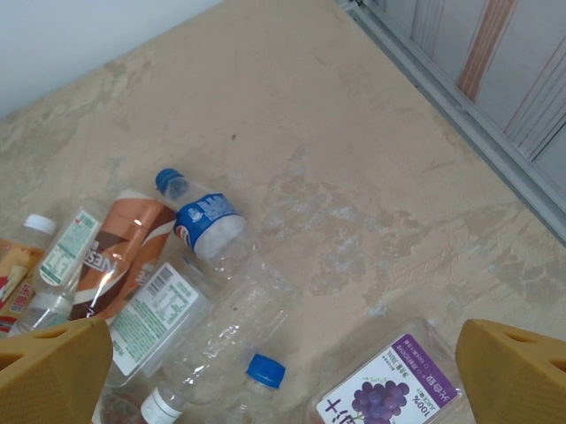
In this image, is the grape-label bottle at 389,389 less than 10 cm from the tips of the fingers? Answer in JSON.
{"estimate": false}
